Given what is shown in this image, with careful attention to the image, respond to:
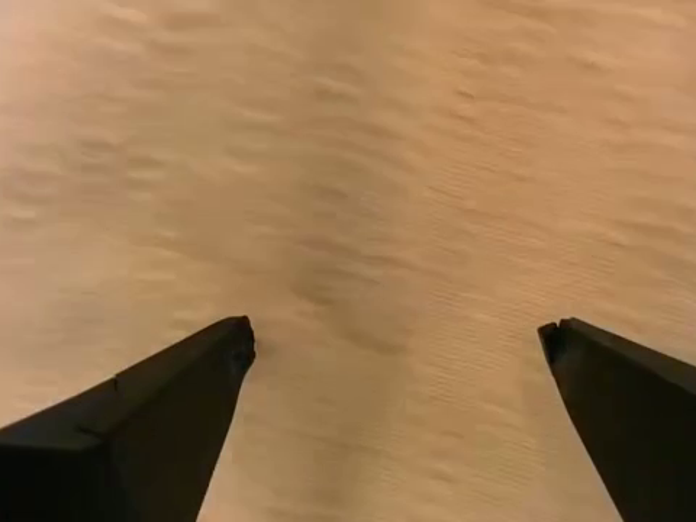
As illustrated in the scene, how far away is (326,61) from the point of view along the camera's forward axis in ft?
0.421

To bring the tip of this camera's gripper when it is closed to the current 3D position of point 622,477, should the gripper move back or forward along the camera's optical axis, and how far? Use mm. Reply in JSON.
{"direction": "back", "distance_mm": 28}

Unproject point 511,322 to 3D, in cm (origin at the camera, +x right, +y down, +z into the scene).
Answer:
(4.7, 1.8, 13.3)

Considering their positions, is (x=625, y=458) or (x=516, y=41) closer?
(x=625, y=458)

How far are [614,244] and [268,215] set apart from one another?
3.84 inches

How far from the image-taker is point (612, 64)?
120 millimetres

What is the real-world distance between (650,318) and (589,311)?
1.8 centimetres

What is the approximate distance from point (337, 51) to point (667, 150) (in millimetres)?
93

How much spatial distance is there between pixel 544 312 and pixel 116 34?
144 mm

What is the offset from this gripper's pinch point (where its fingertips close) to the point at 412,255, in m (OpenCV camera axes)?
(0.005, -0.019, 0.024)

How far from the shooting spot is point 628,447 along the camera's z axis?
79 millimetres

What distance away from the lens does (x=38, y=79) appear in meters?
0.139

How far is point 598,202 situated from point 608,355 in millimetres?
59

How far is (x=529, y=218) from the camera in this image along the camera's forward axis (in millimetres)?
129

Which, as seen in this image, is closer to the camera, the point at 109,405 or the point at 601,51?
the point at 109,405

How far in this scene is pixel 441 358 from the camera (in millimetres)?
137

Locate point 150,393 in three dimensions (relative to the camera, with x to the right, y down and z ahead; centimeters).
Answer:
(-2.8, 1.9, 6.6)

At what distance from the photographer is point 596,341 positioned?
8.7 cm

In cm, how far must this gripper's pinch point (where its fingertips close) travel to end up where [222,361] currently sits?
4.2

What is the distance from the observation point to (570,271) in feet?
0.427

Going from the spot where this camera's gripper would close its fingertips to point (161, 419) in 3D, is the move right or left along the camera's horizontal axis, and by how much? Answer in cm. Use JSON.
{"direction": "left", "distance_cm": 3.9}

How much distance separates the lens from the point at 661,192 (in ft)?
0.409

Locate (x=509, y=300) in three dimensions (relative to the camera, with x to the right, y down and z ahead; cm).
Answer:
(4.6, 1.1, 13.2)

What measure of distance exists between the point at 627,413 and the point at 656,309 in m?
0.067

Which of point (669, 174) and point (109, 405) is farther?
point (669, 174)
